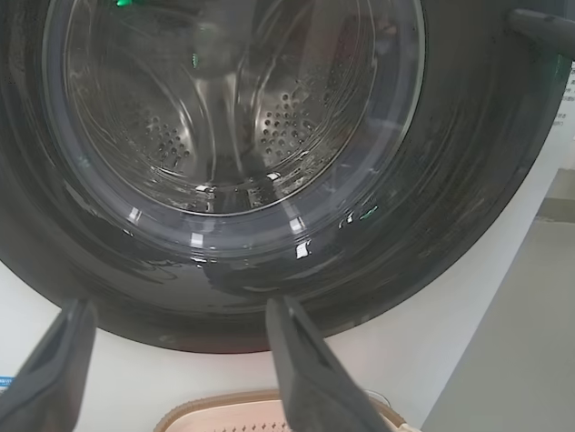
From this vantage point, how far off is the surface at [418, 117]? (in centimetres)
42.2
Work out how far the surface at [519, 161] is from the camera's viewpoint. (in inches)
16.6
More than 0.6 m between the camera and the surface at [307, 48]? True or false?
false
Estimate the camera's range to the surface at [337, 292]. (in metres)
0.462
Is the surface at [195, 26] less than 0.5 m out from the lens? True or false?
true
